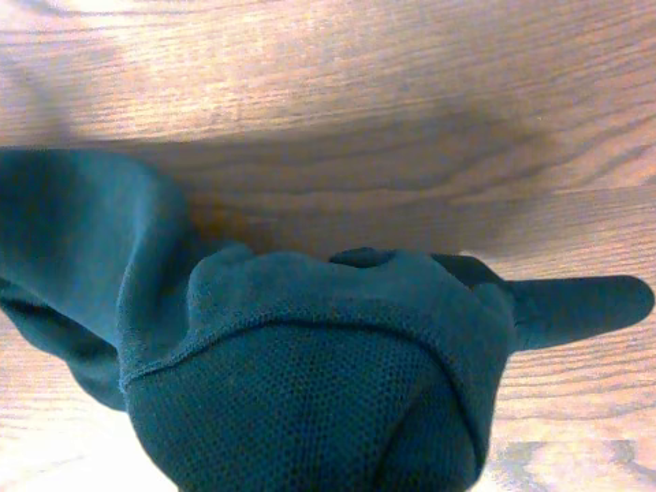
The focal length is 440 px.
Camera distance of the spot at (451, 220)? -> about 35 centimetres
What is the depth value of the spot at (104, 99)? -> about 41 centimetres
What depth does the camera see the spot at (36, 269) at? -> about 35 centimetres
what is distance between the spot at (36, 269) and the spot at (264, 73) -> about 25 centimetres
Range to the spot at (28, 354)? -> about 39 centimetres
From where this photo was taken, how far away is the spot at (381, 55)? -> about 37 centimetres
